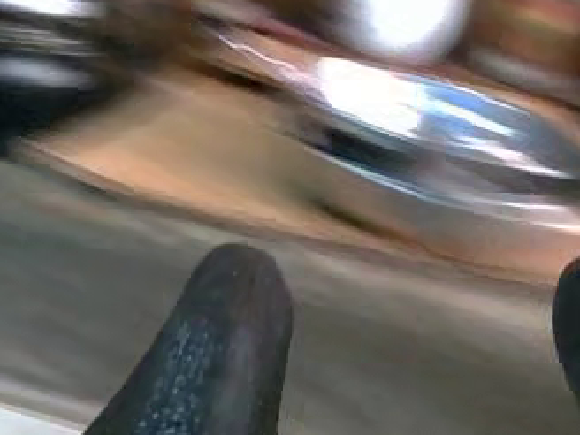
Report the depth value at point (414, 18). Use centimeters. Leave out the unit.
64.7

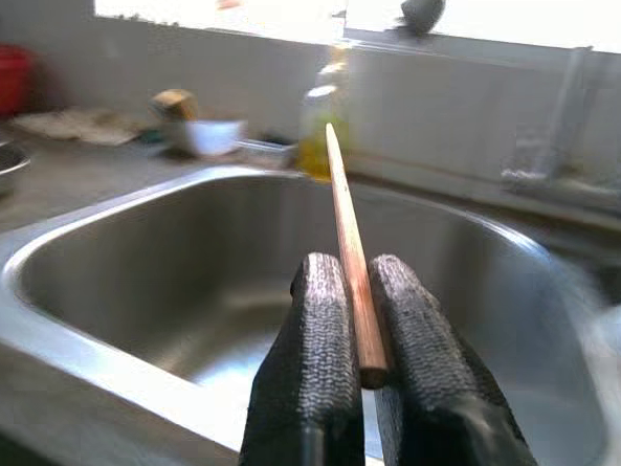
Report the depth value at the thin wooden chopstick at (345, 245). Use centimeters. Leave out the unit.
11.8

